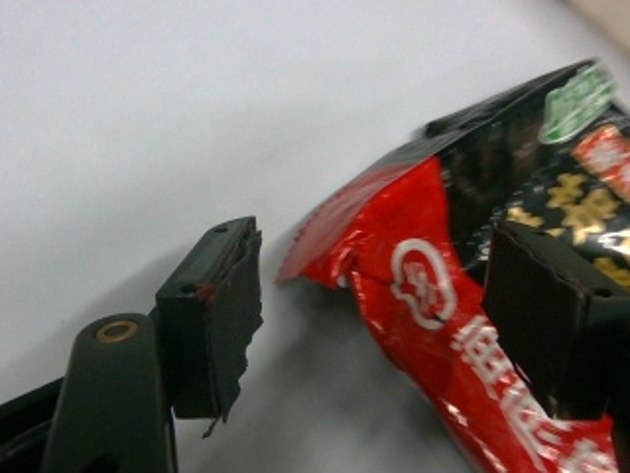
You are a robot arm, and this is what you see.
camera-nearest of point column 382, row 50 and the packet located at column 410, row 286 - the packet located at column 410, row 286
range to point column 152, row 109 - 0.148 meters
distance camera to point column 329, row 428 - 0.117 meters
d_depth(point column 571, row 223, point column 428, row 312) - 0.023 meters
estimated depth of point column 412, row 438 - 0.120 meters
